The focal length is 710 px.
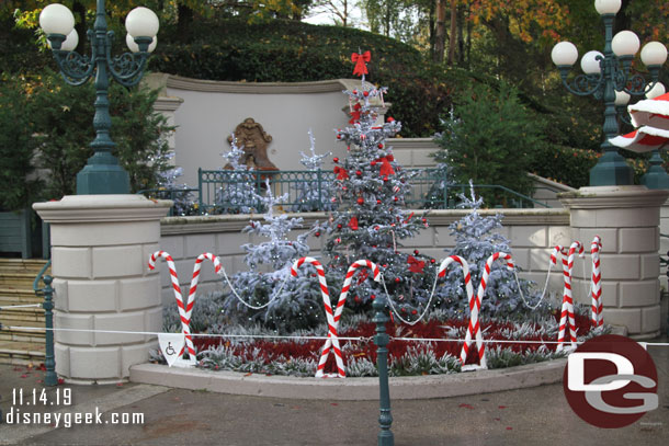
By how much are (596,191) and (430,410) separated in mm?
4820

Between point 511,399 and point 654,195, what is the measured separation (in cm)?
439

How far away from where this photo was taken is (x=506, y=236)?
1191cm

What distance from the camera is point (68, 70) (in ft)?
30.5

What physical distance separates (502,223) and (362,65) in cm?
374

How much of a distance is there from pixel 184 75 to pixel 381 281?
12511 millimetres

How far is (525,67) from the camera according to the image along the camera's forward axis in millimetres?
29844

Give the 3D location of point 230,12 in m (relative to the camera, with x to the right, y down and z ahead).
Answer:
(-3.88, -7.87, 26.39)

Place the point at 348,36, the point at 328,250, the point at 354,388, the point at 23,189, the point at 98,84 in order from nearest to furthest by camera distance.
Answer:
the point at 354,388 → the point at 98,84 → the point at 328,250 → the point at 23,189 → the point at 348,36

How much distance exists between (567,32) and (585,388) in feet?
57.2

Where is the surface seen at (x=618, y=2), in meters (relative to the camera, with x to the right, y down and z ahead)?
(4.07, -3.17, 10.14)

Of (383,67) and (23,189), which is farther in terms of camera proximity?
(383,67)

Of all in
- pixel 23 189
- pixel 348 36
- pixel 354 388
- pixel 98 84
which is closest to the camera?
pixel 354 388

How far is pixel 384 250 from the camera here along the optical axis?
32.3 feet

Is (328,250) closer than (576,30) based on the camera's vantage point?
Yes

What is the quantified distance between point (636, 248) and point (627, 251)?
132 millimetres

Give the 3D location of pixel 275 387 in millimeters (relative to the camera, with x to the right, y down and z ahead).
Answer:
(-603, 1690, 7250)

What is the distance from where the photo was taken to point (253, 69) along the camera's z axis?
18.7 m

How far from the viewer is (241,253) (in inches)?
468

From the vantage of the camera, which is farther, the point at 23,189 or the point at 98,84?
the point at 23,189

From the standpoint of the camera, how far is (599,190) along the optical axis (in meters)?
9.98

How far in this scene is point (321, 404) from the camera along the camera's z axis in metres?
6.98

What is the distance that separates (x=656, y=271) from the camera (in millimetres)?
10164
